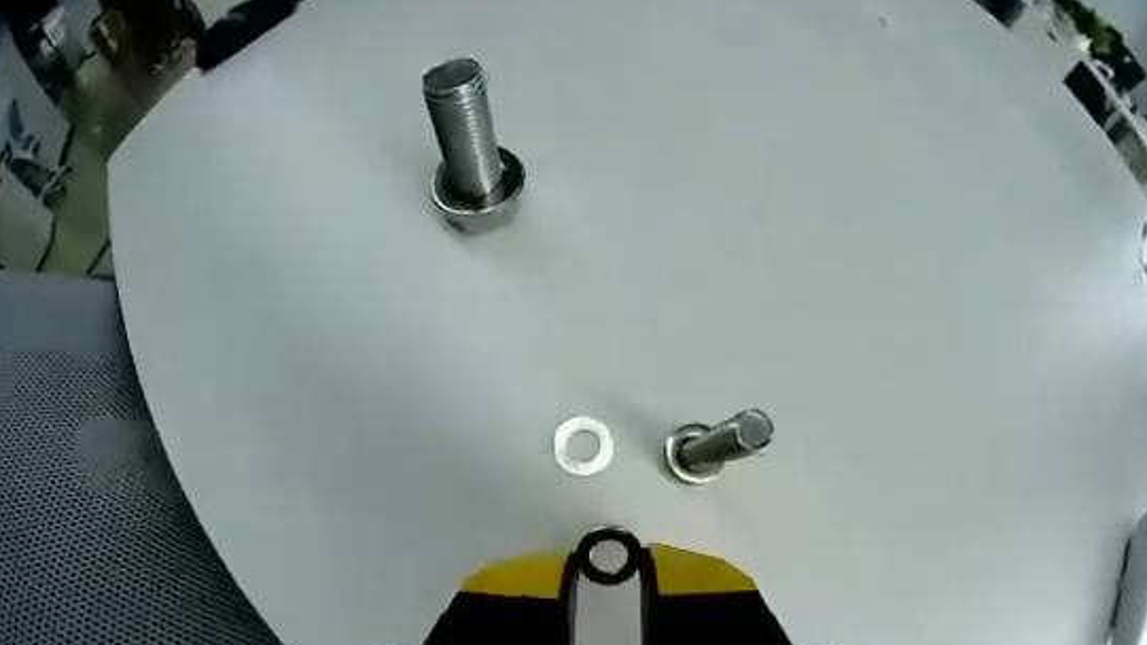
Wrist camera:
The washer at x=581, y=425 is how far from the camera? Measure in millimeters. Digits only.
147
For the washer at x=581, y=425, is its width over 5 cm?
no
